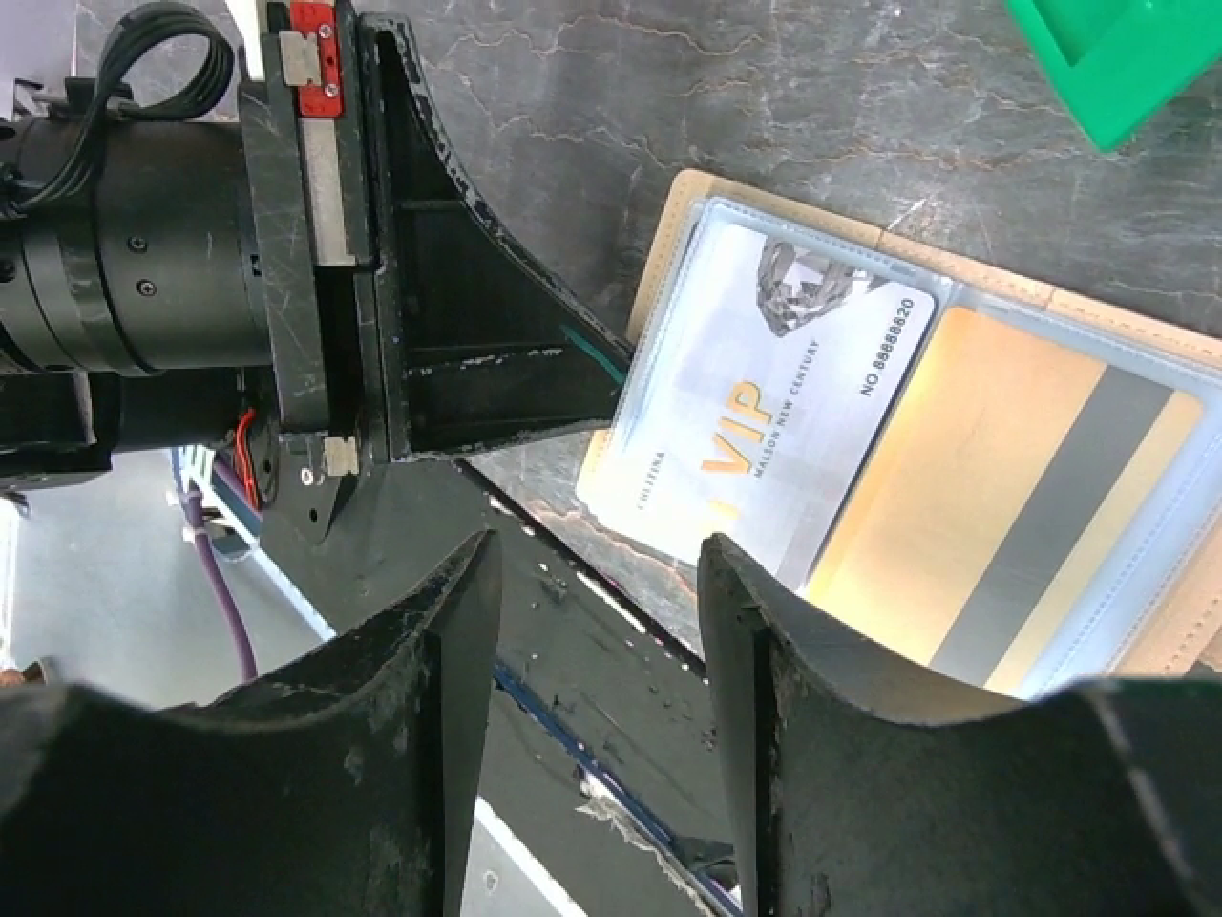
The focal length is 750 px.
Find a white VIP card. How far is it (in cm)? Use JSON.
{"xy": [778, 354], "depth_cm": 19.2}
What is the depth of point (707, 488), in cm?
20.8
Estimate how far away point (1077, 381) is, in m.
0.167
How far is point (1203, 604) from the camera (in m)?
0.160
